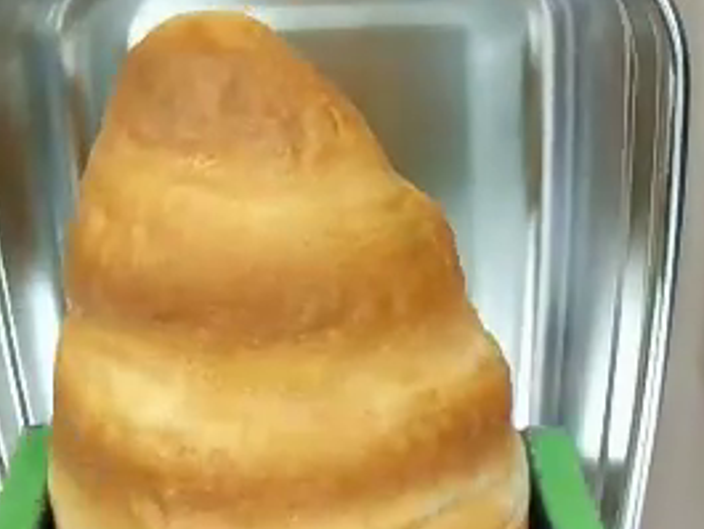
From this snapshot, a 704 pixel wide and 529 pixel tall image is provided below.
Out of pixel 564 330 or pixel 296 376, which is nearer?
pixel 296 376

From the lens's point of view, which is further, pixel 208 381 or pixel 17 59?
pixel 17 59

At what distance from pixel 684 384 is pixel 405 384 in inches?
6.15

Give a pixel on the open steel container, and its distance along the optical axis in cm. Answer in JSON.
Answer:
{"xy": [607, 128], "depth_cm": 18.6}

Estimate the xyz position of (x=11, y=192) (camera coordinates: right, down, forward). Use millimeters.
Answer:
(-67, -14, 182)

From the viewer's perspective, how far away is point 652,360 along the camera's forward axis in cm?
16.5

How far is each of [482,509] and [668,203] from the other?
70 mm

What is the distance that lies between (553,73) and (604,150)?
0.021 meters

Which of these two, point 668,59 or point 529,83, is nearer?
point 668,59

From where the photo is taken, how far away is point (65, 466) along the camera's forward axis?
0.110 m

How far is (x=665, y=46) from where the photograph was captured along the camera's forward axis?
0.144 metres

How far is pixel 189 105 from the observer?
103 millimetres

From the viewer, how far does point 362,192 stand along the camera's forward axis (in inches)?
4.07

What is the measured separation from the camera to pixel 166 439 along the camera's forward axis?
0.327ft

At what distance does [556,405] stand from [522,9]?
0.296 ft

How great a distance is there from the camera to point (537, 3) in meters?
0.194

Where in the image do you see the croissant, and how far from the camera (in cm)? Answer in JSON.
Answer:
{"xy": [272, 338], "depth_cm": 10.0}

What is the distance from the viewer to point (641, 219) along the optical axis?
0.166 m

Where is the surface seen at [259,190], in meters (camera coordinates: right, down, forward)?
(-0.010, -0.008, 0.101)
